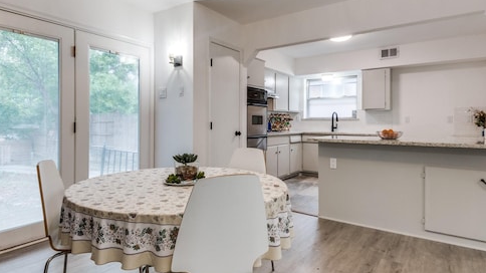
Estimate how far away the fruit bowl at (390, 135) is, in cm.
307.0
